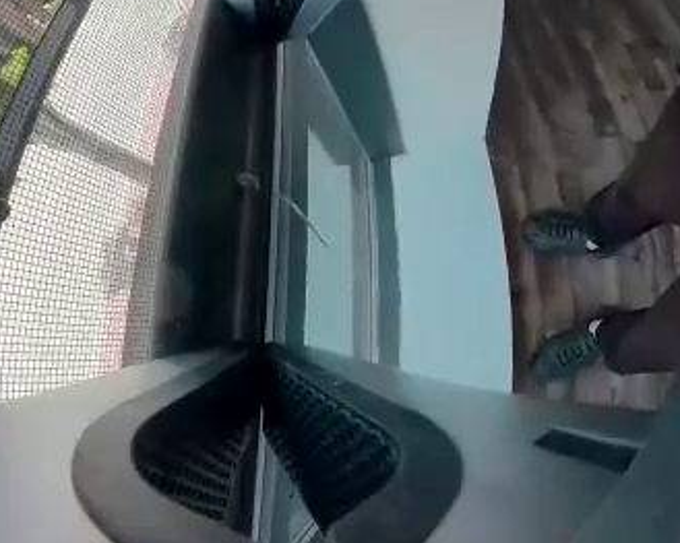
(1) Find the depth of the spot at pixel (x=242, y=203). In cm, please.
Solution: 11.5 cm
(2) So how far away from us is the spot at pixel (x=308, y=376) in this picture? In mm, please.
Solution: 90 mm
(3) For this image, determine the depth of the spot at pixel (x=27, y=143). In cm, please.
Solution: 22.5 cm
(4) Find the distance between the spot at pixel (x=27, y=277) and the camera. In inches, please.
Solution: 9.9 in
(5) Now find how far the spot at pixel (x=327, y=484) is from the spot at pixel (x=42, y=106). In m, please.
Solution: 0.459 m
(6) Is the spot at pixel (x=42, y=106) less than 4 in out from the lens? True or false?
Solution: false
